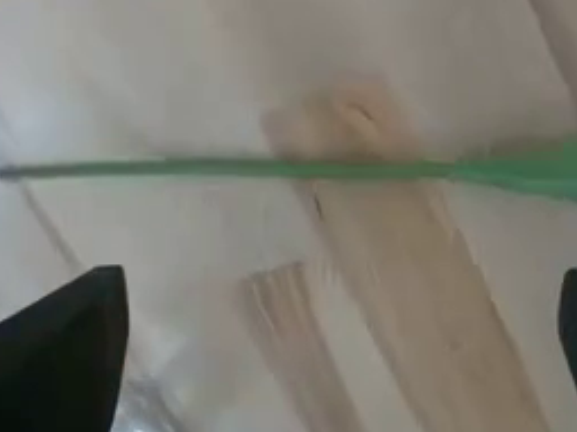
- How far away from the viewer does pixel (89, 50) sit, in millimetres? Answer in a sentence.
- The image puts pixel (89, 50) at a depth of 253 mm.
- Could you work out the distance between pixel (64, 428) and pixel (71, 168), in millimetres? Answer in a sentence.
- As the crow flies, pixel (64, 428) to pixel (71, 168) is 205 mm.
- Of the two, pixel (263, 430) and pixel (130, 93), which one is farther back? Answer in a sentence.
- As for pixel (263, 430) and pixel (130, 93), the farther away is pixel (263, 430).
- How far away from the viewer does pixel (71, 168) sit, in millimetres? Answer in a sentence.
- The camera is separated from pixel (71, 168) by 276 mm.
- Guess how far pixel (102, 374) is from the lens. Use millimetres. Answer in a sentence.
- The camera's distance to pixel (102, 374) comes out to 95 mm.
